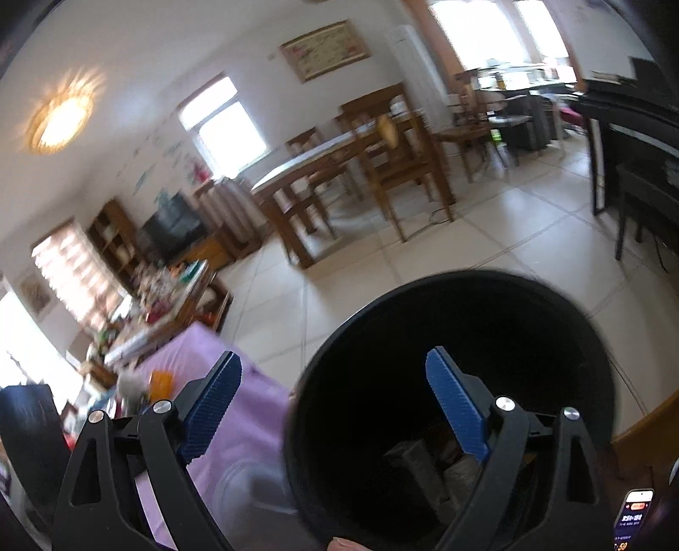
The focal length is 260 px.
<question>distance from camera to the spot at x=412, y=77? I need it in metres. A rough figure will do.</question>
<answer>2.3 m.</answer>
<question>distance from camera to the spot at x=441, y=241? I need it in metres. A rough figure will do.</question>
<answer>1.6 m.</answer>
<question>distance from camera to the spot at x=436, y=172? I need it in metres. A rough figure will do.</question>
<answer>1.6 m.</answer>
